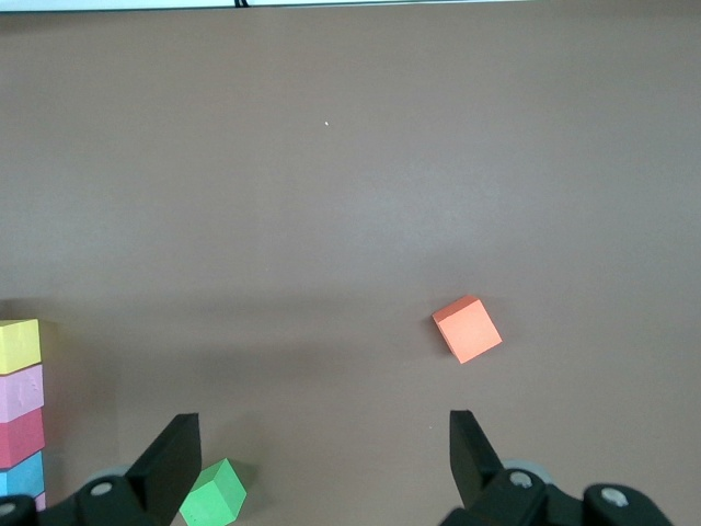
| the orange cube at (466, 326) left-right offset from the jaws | Right by 6.2in. |
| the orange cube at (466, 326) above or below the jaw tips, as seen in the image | Above. |
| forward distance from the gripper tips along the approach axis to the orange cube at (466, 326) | 14.5in. |
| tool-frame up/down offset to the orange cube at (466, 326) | Down by 2.4in. |
